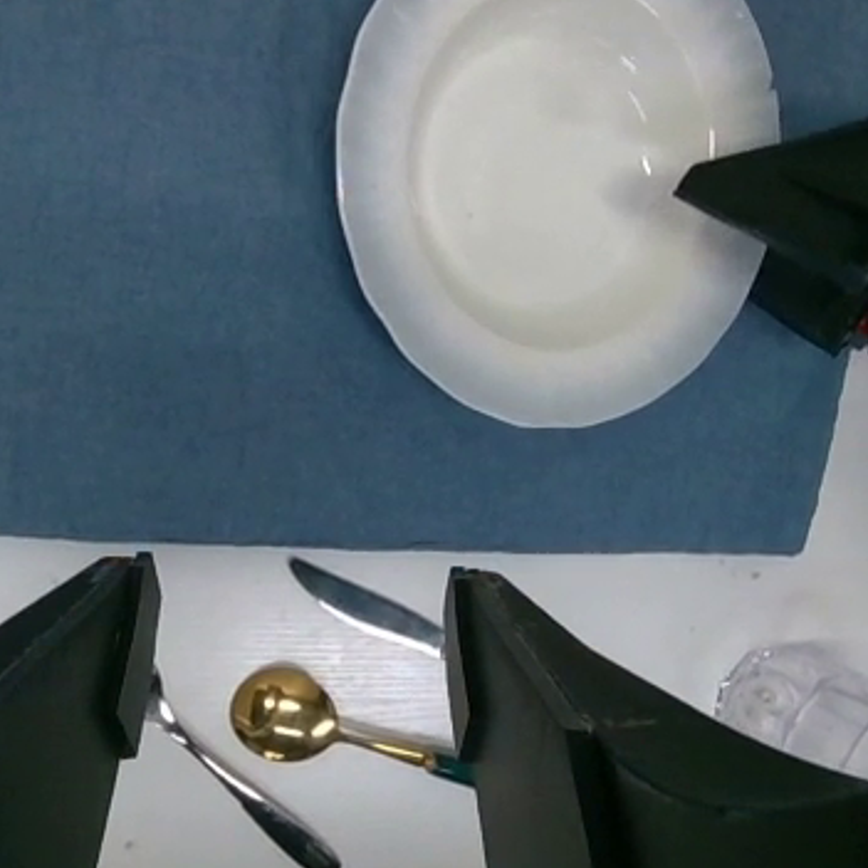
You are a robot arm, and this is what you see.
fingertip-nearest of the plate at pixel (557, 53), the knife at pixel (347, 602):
the knife
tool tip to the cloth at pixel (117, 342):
0.238 m
